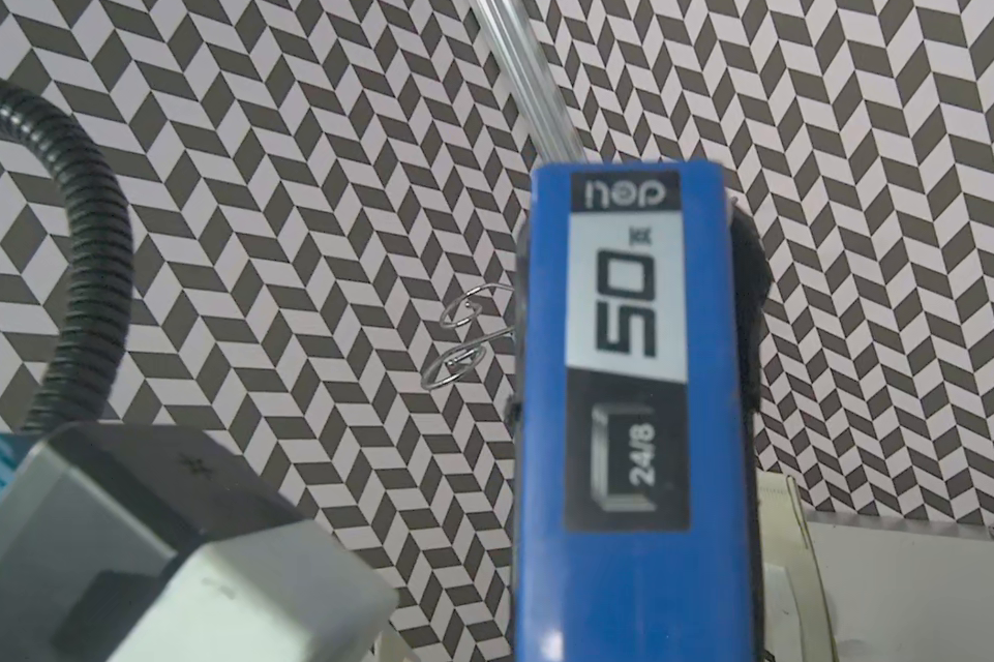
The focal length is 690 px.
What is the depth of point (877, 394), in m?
0.586
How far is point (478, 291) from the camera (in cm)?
66.5
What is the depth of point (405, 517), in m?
0.608
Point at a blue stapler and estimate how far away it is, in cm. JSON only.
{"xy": [631, 589], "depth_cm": 6.9}
